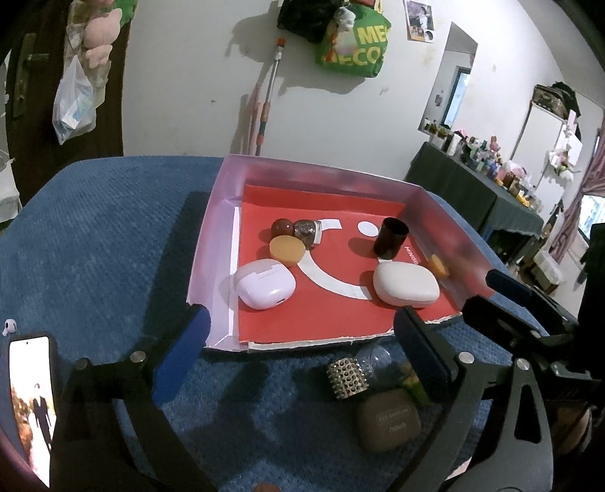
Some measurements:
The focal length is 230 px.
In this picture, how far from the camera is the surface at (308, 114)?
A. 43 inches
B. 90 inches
A. 43 inches
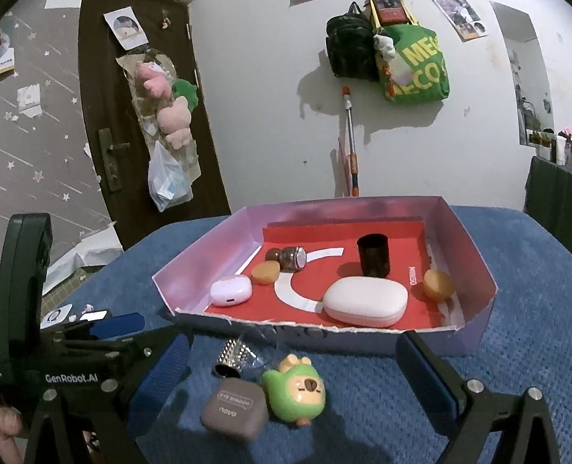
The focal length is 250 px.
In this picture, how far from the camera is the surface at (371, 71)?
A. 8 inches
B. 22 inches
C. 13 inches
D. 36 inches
D. 36 inches
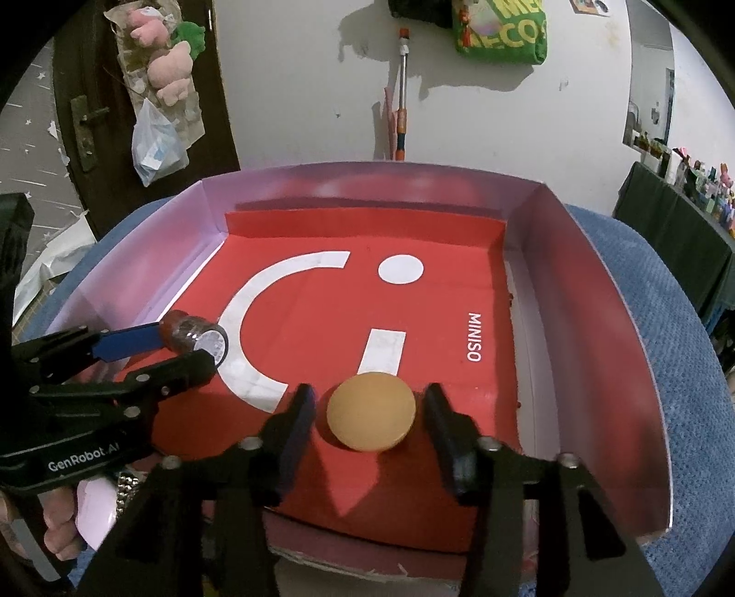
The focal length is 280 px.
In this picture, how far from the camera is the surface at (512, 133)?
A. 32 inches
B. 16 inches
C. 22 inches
A. 32 inches
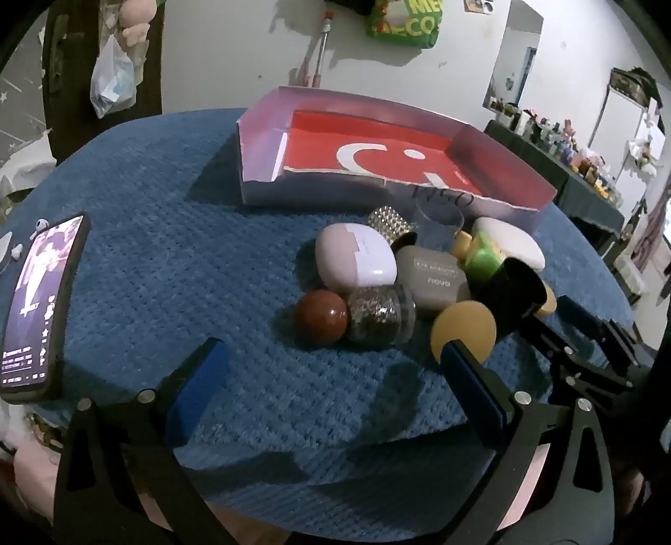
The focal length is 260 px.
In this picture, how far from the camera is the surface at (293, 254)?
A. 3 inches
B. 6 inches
B. 6 inches
